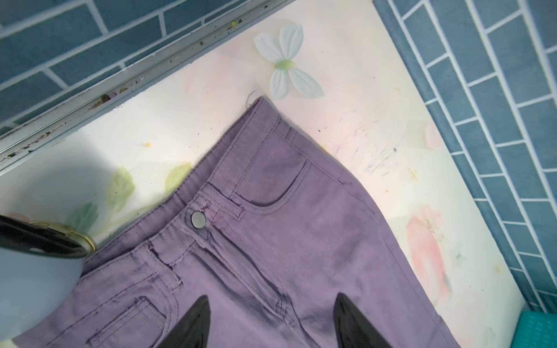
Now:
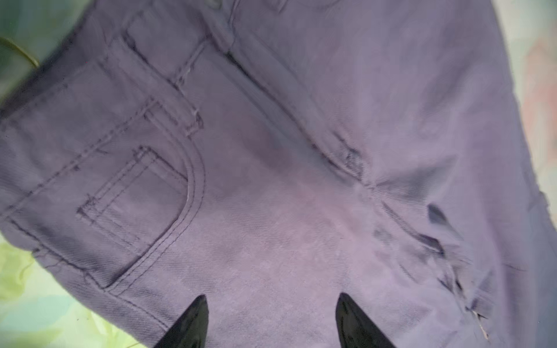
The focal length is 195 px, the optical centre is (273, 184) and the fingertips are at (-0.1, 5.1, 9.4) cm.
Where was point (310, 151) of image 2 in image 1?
[250, 300]
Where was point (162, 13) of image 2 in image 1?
[172, 233]
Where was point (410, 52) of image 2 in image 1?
[323, 231]
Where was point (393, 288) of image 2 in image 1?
out of view
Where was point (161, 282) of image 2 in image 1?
out of view
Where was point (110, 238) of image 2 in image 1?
out of view
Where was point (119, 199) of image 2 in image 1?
[116, 332]
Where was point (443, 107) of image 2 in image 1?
[347, 263]
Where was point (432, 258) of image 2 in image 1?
out of view
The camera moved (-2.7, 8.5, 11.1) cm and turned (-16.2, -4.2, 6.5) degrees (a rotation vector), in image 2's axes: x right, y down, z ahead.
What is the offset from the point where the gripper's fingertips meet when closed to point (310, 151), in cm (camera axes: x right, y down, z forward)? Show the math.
In image 1: (250, 300)
Lens distortion: small, but non-square pixels can throw off triangulation
Depth ≈ 16.3 cm
Right of the camera ≈ 3.1 cm
Down from the camera ≈ -2.6 cm
Offset = (right, down, depth) − fingertips = (3.1, -2.6, 16.3) − (-0.1, 5.1, 9.4) = (3.2, -7.7, 6.9) cm
Would the fingertips close on that exact spot? no
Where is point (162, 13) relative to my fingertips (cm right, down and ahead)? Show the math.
In image 1: (172, 233)
Lens distortion: small, but non-square pixels can throw off triangulation
Depth ≈ 11.6 cm
Right of the camera ≈ -6.6 cm
Down from the camera ≈ -9.5 cm
Offset = (right, down, depth) − fingertips = (-6.6, -9.5, 11.6) − (-0.1, 5.1, 9.4) = (-6.5, -14.6, 2.2) cm
Would the fingertips close on that exact spot? no
